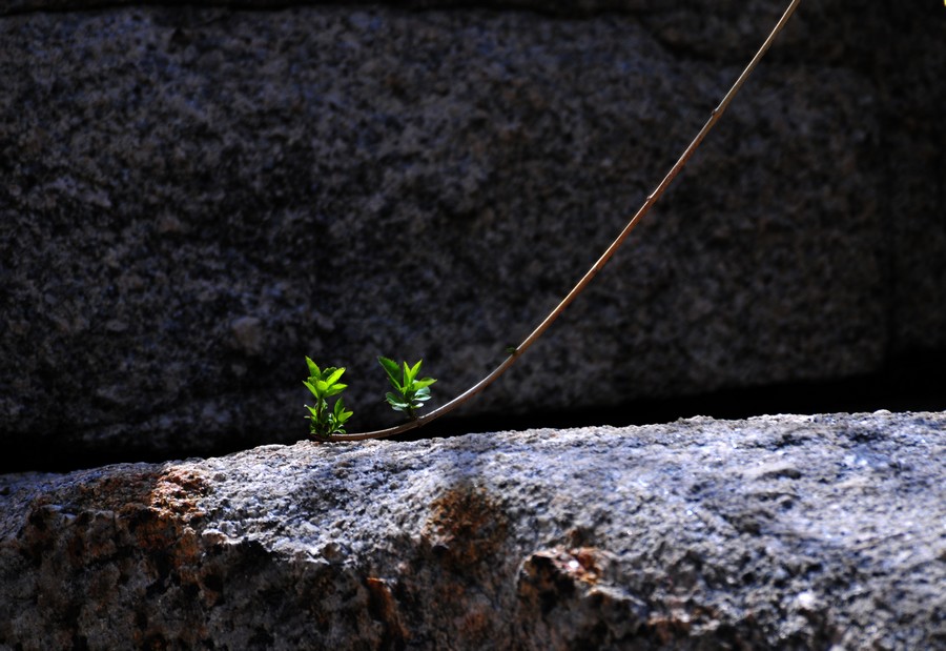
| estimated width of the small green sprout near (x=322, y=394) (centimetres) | 2.4 |
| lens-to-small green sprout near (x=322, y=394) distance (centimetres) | 99.5 |
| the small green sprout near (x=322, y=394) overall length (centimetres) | 5.0 |
